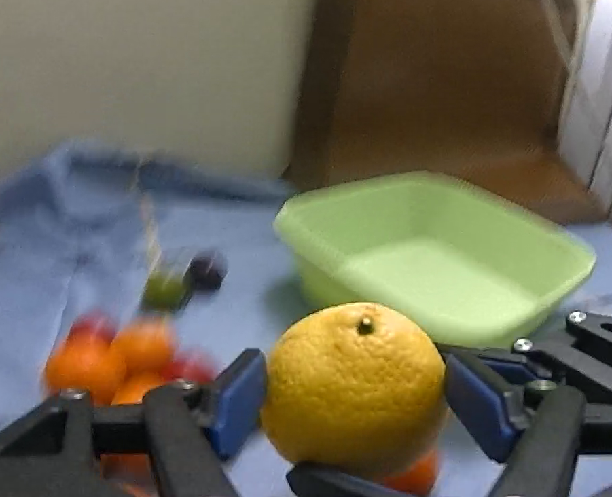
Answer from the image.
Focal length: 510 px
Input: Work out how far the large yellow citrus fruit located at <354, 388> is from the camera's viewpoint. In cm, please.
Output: 12.4 centimeters
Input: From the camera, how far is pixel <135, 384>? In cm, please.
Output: 22.4 centimeters
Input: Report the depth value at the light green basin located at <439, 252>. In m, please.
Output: 0.402 meters
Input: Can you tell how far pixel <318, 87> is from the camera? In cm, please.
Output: 46.0 centimeters
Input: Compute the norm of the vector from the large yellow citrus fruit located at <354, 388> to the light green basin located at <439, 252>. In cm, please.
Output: 29.6 centimeters
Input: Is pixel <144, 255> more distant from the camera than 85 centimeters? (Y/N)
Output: N
